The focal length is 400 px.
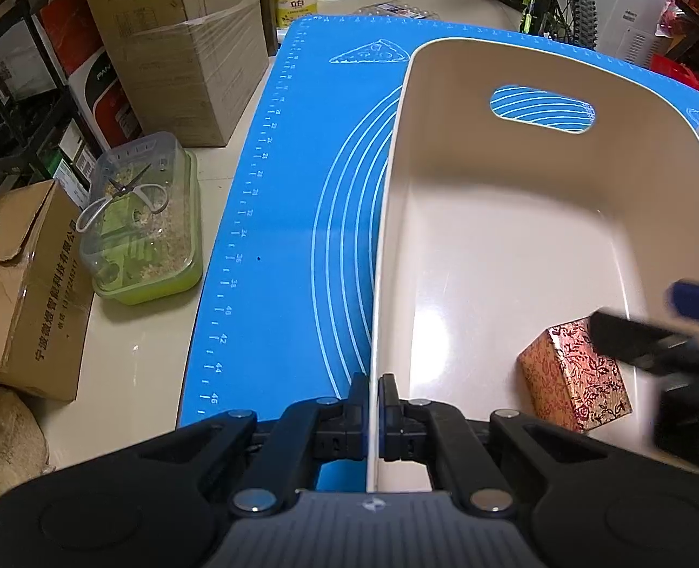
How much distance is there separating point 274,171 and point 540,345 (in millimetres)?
237

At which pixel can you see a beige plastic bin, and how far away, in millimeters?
(579,95), 226 millimeters

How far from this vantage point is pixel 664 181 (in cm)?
21.5

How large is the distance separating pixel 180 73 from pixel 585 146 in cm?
84.1

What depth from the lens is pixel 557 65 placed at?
0.699 ft

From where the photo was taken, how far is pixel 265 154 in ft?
1.066

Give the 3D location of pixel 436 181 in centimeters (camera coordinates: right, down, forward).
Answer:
(6.6, -7.9, 29.7)

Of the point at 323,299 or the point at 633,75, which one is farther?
the point at 633,75

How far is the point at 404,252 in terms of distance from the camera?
0.885 feet

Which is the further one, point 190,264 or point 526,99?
point 190,264

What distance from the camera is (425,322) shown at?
0.825ft

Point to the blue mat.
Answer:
(293, 214)

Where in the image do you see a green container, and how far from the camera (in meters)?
(139,225), 0.693 meters

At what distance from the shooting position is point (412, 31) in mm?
424

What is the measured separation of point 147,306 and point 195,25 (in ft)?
1.935

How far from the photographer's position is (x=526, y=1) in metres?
0.805

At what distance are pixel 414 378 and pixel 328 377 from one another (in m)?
0.052

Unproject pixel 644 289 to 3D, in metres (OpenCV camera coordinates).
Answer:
(0.219, 0.004, 0.243)

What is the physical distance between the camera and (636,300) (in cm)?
24.8

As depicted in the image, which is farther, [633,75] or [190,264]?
[190,264]
